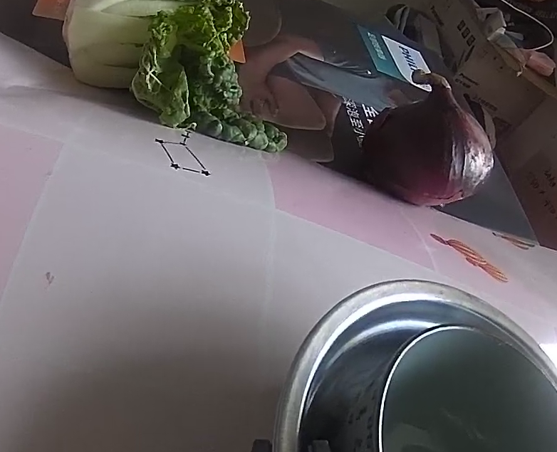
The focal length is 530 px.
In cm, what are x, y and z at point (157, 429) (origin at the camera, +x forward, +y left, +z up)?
(16.7, 4.1, -6.7)

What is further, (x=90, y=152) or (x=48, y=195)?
(x=90, y=152)

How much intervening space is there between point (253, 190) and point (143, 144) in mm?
59

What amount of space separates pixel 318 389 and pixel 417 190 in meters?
0.254

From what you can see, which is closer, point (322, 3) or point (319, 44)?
point (319, 44)

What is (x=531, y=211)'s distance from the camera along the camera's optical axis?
931mm

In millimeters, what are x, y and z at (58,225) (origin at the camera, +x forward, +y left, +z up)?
(200, 88, 3)

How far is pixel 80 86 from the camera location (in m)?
0.314

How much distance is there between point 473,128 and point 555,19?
4.085ft

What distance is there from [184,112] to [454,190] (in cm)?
20.0

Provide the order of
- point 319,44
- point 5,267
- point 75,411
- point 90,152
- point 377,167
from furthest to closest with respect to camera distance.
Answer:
point 319,44 → point 377,167 → point 90,152 → point 5,267 → point 75,411

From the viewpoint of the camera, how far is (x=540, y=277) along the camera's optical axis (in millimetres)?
382

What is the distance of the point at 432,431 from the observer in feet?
0.593

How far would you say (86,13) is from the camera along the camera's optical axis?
11.72 inches

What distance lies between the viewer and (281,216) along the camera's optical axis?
10.24 inches

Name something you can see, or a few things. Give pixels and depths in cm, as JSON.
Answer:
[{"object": "red onion", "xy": [430, 151], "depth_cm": 36.6}, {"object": "printed box", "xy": [309, 51], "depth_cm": 51.3}, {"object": "bench", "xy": [38, 243], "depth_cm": 19.2}, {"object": "metal bowl", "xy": [430, 300], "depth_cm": 18.6}, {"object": "leafy cabbage", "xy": [174, 51], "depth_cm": 30.2}]

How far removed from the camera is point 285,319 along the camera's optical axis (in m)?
0.220

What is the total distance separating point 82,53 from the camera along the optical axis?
0.304 m
